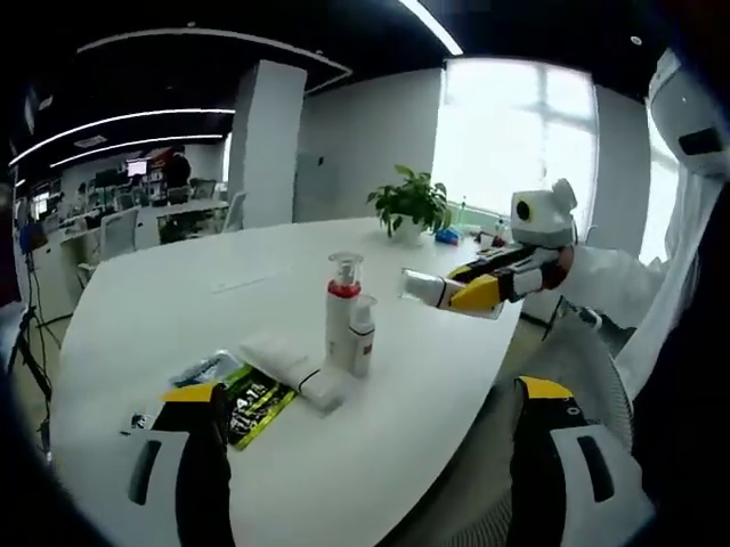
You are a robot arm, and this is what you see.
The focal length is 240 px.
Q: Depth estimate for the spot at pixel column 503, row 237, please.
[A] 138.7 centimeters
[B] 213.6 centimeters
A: [A] 138.7 centimeters
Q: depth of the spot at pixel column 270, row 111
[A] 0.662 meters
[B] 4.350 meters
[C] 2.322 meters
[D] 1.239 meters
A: [C] 2.322 meters
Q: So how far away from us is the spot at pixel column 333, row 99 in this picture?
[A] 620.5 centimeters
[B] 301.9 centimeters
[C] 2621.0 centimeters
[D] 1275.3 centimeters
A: [B] 301.9 centimeters
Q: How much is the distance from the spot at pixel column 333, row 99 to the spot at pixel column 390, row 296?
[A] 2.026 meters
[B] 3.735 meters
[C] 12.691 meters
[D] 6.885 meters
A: [B] 3.735 meters
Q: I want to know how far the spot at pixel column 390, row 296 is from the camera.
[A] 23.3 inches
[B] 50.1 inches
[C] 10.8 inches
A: [A] 23.3 inches
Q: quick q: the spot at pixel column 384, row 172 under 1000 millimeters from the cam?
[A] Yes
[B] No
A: [B] No
